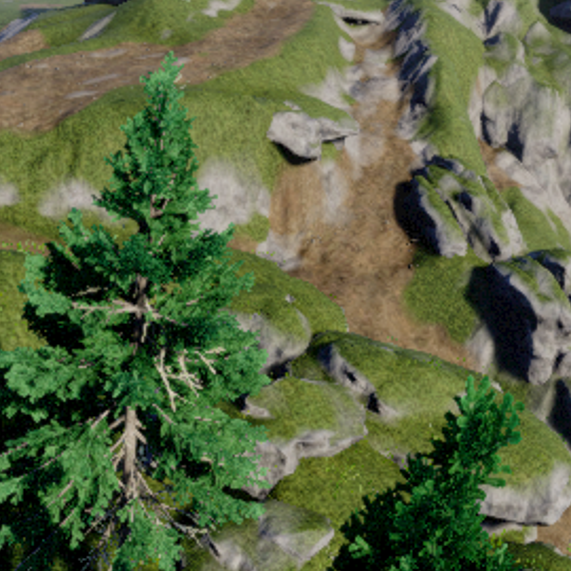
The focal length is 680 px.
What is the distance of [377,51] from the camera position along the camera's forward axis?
5587 cm

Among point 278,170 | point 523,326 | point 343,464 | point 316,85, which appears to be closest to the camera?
point 343,464

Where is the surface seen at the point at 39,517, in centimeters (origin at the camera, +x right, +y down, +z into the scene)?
(-435, 404, 1448)

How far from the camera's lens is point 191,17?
51681 mm

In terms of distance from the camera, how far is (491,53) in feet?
190

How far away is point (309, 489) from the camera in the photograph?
20450mm

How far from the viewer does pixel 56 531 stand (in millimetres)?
15785

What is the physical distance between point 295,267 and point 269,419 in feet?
60.4

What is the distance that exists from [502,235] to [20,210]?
1008 inches

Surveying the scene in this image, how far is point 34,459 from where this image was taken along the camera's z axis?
1462 centimetres

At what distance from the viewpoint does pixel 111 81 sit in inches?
1676

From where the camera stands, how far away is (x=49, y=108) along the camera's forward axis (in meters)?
40.4

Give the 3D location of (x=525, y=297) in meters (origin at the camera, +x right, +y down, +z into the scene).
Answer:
(12.32, 0.55, 33.83)

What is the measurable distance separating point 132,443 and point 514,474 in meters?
12.9

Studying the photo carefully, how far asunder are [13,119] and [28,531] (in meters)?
30.8

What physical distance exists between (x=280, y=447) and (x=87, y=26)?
4565 cm

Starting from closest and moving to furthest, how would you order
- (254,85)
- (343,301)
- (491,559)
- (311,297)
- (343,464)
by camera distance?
(491,559), (343,464), (311,297), (343,301), (254,85)

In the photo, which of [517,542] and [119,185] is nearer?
[119,185]

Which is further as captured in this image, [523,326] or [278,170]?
[278,170]

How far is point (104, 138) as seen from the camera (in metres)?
38.1

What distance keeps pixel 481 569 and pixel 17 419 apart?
59.6ft

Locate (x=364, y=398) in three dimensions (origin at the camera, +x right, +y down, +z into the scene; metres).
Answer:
(2.85, 3.67, 24.10)

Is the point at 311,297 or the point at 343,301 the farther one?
the point at 343,301
